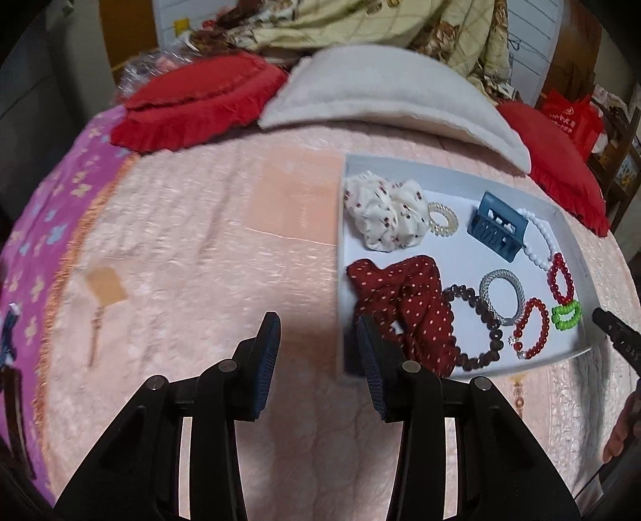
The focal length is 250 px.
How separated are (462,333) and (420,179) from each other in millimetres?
166

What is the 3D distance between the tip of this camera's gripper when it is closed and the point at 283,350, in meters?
0.05

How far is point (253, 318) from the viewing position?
0.17 m

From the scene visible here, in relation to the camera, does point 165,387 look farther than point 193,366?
No

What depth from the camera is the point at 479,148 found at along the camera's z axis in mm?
324

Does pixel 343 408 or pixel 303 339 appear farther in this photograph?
pixel 303 339

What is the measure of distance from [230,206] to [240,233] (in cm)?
3.8

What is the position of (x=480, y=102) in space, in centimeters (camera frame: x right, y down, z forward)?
(24.6, -24.0, 25.2)

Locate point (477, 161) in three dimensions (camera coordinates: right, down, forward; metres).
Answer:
(0.253, -0.159, 0.306)

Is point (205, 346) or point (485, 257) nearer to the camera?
point (205, 346)

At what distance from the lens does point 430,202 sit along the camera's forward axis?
0.769ft

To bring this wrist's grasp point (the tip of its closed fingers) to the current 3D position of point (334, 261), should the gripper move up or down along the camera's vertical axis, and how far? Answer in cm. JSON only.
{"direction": "up", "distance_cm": 3.6}

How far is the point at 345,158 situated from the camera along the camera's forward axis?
22.7cm

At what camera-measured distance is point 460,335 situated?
6.50 inches

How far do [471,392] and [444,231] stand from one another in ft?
0.62

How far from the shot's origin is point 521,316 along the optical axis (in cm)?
17.0

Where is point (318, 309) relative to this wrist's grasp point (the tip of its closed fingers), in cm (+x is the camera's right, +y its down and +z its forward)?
(0.1, -0.1, 4.7)

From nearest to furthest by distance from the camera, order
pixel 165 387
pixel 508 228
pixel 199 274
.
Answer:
pixel 165 387
pixel 199 274
pixel 508 228

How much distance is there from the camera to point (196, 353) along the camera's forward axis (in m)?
0.15

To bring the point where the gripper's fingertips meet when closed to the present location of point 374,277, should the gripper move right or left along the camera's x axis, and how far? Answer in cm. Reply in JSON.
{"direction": "right", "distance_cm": 3.8}

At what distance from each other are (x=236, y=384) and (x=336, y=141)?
295 mm

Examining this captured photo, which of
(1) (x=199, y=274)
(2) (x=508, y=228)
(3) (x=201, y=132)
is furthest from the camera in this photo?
(3) (x=201, y=132)

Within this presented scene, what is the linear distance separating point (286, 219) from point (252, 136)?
15.5 cm

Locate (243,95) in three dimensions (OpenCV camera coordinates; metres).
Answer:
(-0.102, -0.231, 0.274)

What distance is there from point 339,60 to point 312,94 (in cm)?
9.0

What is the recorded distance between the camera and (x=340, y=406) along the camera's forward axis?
0.14 meters

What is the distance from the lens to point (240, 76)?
0.893 feet
